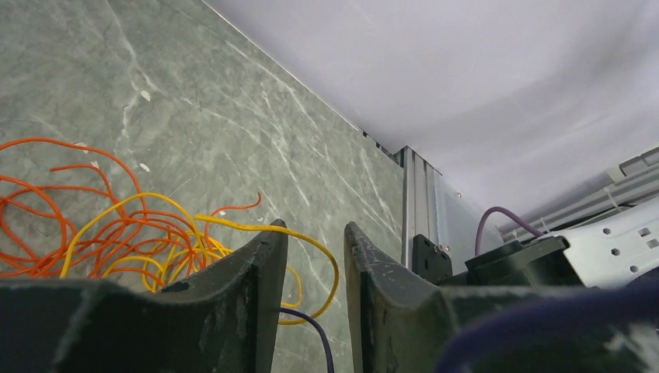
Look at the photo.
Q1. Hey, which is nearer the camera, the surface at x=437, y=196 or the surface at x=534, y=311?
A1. I'd say the surface at x=534, y=311.

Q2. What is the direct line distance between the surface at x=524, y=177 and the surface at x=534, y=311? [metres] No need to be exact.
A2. 0.64 meters or so.

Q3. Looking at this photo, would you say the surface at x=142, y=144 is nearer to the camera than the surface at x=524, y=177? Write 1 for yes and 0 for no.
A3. 1

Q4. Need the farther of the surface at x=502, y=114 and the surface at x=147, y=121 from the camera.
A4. The surface at x=502, y=114 lies farther out.

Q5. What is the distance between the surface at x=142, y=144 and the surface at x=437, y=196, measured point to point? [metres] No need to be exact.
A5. Somewhere around 0.44 meters.

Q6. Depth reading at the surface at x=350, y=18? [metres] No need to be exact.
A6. It's about 0.46 meters away.

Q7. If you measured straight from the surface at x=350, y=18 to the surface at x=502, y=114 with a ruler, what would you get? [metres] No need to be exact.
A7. Close to 0.27 meters.

